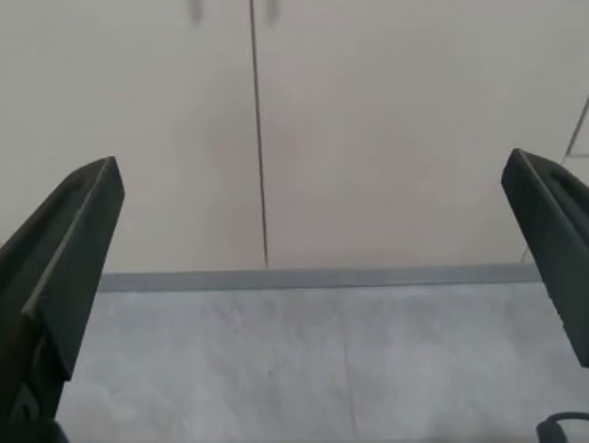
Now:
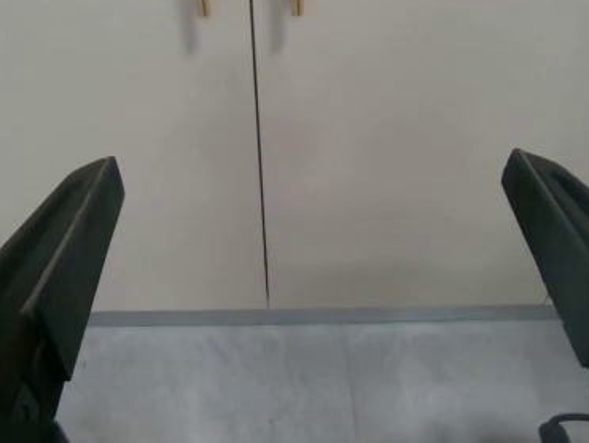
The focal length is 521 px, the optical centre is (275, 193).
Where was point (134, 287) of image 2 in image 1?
[142, 251]
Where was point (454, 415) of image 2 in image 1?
[439, 365]
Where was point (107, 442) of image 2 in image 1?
[118, 393]
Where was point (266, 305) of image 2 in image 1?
[265, 266]
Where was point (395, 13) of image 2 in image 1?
out of view
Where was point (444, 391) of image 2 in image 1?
[431, 345]
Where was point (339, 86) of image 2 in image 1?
[329, 53]
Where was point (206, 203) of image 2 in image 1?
[209, 164]
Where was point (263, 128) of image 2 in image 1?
[261, 92]
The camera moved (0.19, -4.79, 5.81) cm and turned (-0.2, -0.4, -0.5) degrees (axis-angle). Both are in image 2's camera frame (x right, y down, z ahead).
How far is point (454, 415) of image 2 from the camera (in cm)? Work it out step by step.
Match in image 1: (439, 365)
Lens distortion: small
Without the rotation = (439, 365) rotated by (0.2, 0.4, 0.5) degrees = (441, 365)
Disparity in y = 365 - 415 = -50 px
Pixels from centre = 365 - 193 = 172 px
Depth = (focal length * move down - pixels from centre * move ahead) / disparity = (521 * (-4.79) - 172 * 5.81) / (-50) = (-2495.59 - 999.32) / (-50) = -3494.91 / (-50) = 69.9 cm
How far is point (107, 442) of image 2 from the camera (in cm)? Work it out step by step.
Match in image 1: (118, 393)
Lens distortion: small
Without the rotation = (118, 393) rotated by (0.2, 0.4, 0.5) degrees = (120, 389)
Disparity in y = 389 - 442 = -53 px
Pixels from centre = 389 - 193 = 196 px
Depth = (focal length * move down - pixels from centre * move ahead) / disparity = (521 * (-4.79) - 196 * 5.81) / (-53) = (-2495.59 - 1138.76) / (-53) = -3634.35 / (-53) = 68.6 cm
